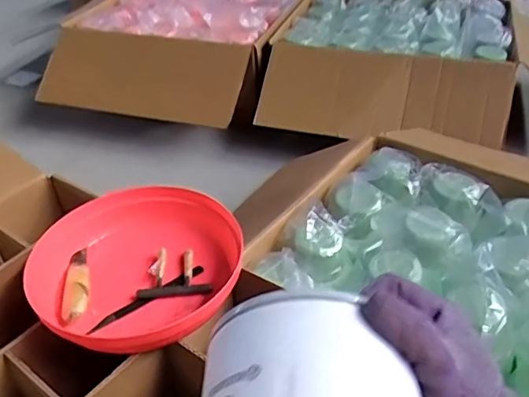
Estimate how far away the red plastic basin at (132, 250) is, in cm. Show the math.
Edge pixels: (24, 270), (241, 270)
Real size: about 24.1 cm
Size in pixels = 241 - 24 = 217 px
Focal length: about 540 px
Depth = focal length * real size / size in pixels = 540 * 24.1 / 217 = 60.0 cm
